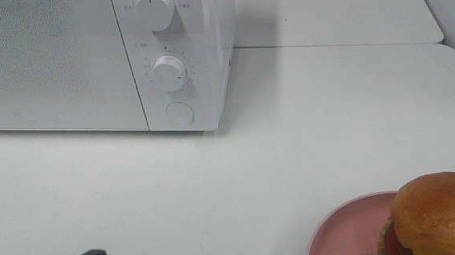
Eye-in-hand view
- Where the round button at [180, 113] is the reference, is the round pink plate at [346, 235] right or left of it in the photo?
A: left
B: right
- B
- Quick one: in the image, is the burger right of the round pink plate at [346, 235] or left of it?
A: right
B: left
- A
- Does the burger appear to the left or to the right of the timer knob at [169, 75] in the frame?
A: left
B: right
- B
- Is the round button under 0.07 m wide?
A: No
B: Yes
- B
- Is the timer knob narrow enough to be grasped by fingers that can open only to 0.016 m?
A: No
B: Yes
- A
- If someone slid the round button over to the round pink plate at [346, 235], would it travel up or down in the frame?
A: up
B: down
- B
